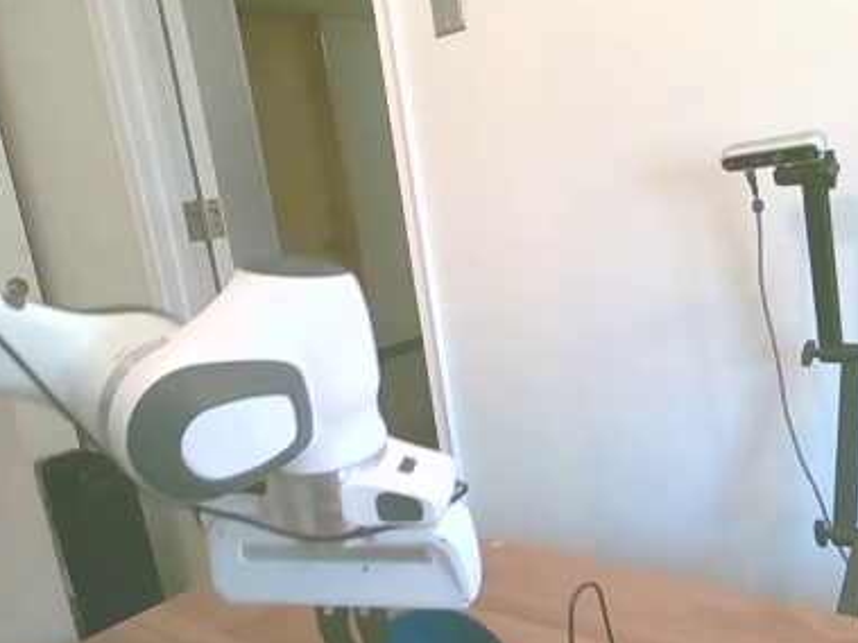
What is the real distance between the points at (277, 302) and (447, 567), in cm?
21.9
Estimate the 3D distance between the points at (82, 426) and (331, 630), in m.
0.235
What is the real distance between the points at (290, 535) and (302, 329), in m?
0.168
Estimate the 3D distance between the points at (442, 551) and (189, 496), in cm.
18.0
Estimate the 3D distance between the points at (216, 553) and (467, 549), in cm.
18.7
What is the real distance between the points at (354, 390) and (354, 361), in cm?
1.9
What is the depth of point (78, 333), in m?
0.570
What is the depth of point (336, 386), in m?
0.561
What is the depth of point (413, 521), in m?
0.595
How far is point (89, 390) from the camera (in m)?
0.547
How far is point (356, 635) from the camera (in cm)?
67.0
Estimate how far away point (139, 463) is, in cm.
49.9
